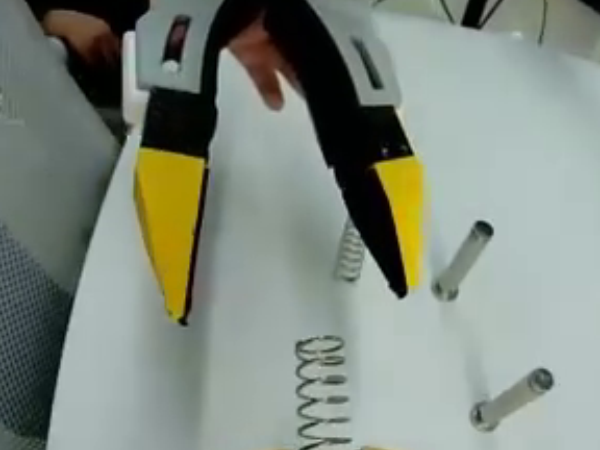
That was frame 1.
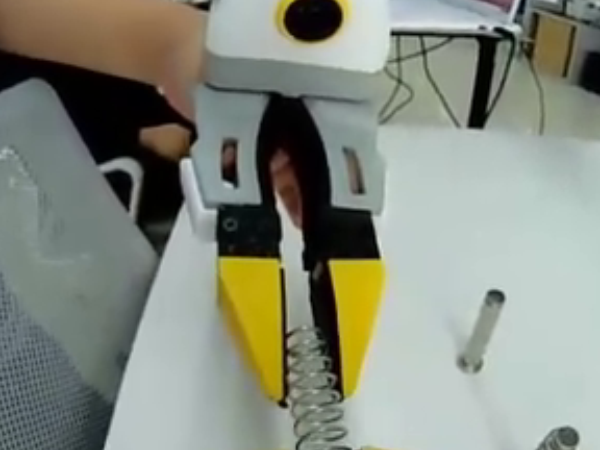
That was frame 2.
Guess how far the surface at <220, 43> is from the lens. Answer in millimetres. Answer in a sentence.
It's about 165mm away.
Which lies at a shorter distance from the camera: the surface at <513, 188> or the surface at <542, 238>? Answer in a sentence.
Pretty sure it's the surface at <542, 238>.
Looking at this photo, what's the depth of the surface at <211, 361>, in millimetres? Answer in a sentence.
It's about 257mm away.
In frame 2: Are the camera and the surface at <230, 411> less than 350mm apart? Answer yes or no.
yes
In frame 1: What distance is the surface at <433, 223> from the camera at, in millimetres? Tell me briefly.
Looks like 283mm.
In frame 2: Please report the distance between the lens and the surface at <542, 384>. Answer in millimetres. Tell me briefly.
231mm or so.
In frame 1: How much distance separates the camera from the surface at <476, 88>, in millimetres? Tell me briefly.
Approximately 410mm.
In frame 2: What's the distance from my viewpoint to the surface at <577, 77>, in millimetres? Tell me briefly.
Maybe 4026mm.
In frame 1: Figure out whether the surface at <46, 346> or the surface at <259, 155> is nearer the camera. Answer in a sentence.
The nearer one is the surface at <46, 346>.
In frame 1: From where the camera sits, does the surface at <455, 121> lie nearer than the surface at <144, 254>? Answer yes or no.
no
